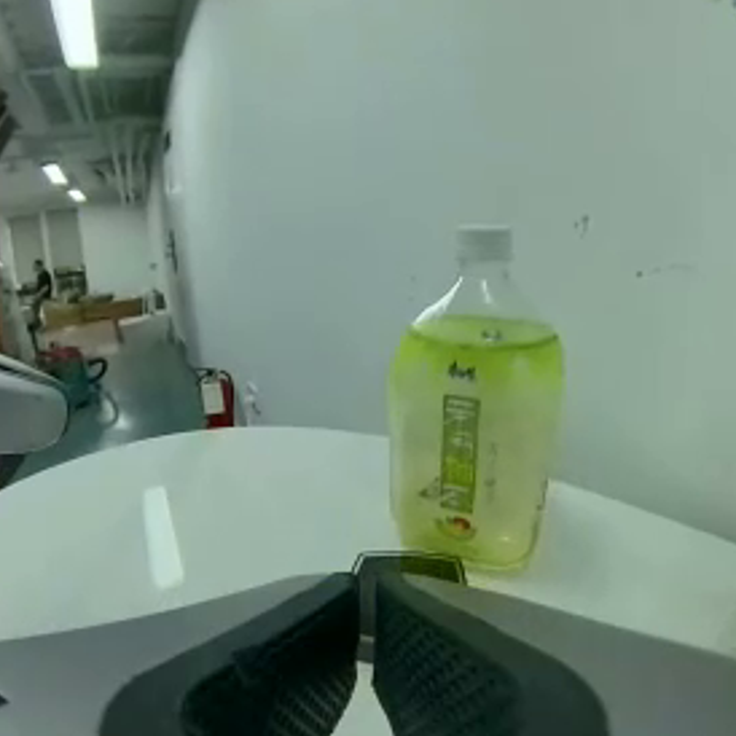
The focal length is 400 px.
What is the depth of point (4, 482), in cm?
154.8
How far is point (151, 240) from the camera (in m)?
3.756
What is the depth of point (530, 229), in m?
0.363
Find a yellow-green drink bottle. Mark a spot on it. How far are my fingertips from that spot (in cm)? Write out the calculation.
Where the fingertips would meet: at (346, 567), depth ~ 10.7 cm
Yellow-green drink bottle: at (479, 423), depth ~ 20.4 cm
Forward = object depth - fingertip depth = 20.4 - 10.7 = 9.7 cm
Right of the fingertips ~ 6.3 cm
Down from the fingertips ~ -2.9 cm
Distance = sqrt(forward**2 + right**2 + down**2) = sqrt(9.7**2 + 6.3**2 + (-2.9)**2) = 11.9 cm
